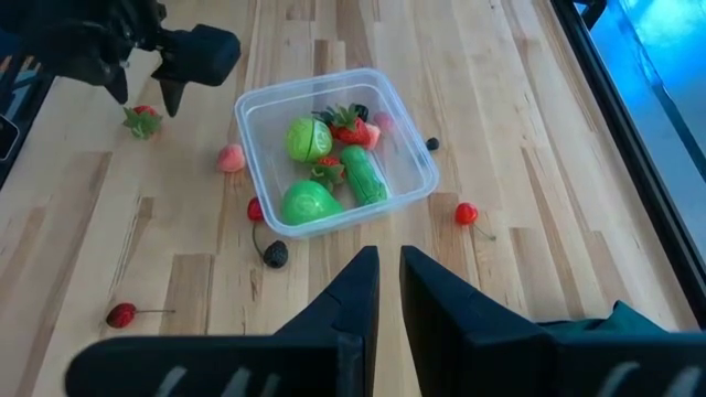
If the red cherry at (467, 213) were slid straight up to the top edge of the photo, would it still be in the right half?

yes

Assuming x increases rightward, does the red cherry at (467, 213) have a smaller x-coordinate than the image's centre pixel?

no

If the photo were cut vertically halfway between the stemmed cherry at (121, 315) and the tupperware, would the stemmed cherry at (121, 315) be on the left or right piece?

left

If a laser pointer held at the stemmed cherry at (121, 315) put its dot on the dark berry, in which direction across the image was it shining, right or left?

right

